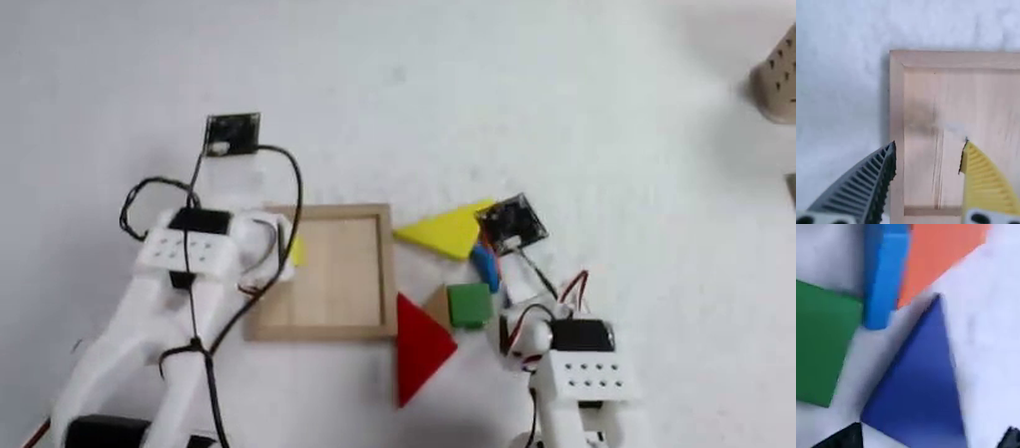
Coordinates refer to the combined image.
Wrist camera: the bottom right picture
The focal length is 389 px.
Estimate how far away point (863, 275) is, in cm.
12.8
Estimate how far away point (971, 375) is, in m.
0.138
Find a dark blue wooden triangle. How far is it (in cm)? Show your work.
Position in the image: (920, 396)
Edges: (865, 403), (956, 387)
Apparent size = √((956 − 865)² + (403 − 387)²) = 92 px
Actual size ≈ 3.2 cm
Depth = focal length × actual size / apparent size = 389 × 3.2 / 92 = 13.5 cm
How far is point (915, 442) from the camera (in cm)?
13.5
